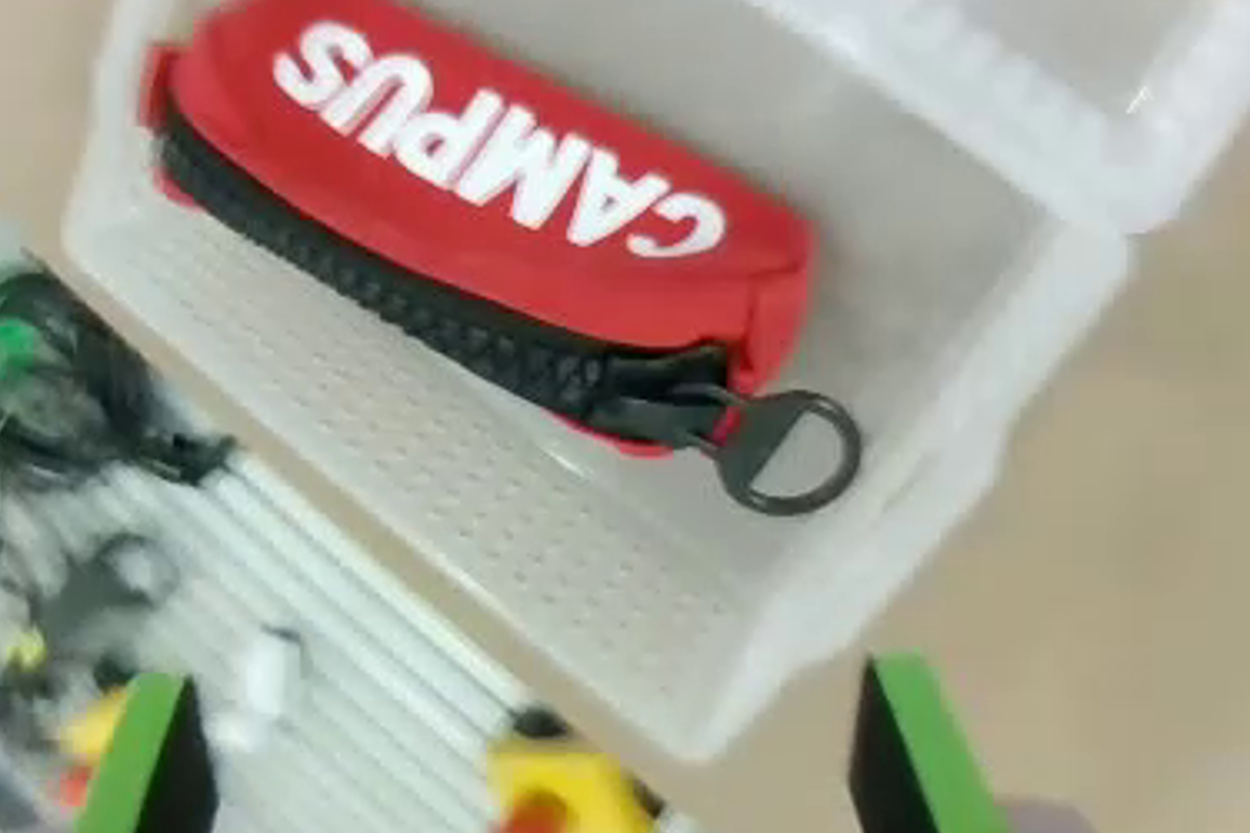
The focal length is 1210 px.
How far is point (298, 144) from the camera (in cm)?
35.6
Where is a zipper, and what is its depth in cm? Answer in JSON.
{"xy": [635, 394], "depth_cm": 31.7}
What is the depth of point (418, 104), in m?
0.376
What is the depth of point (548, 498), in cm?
42.4
